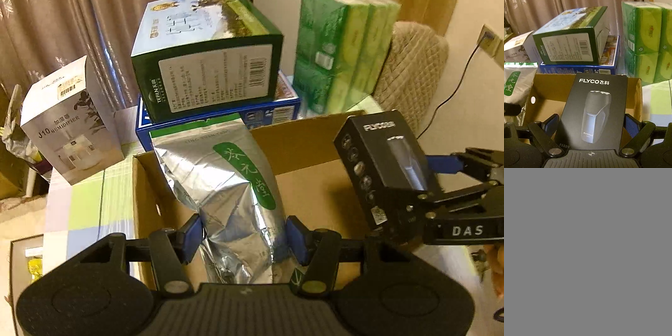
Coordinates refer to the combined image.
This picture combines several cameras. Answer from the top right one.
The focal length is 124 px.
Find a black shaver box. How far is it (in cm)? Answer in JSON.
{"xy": [594, 109], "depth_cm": 13.1}
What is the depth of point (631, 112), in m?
0.343
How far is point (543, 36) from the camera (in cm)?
32.7
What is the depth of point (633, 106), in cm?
33.8
